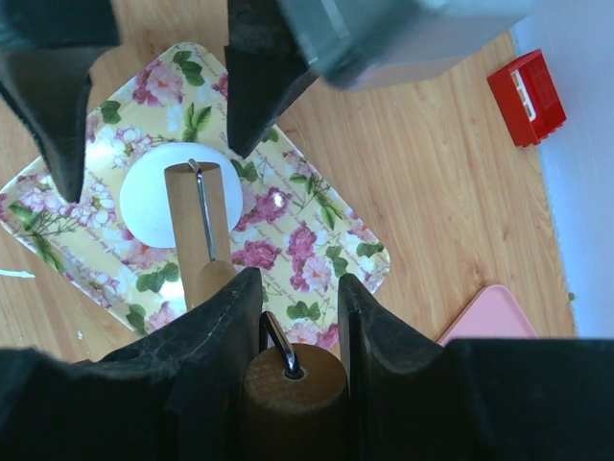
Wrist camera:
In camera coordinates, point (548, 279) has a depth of 21.8 in.
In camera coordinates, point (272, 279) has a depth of 15.6 in.
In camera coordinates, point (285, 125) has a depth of 15.8 in.
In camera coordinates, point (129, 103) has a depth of 13.6 in.
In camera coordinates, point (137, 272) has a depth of 13.8 in.
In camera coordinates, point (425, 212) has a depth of 18.5 in.
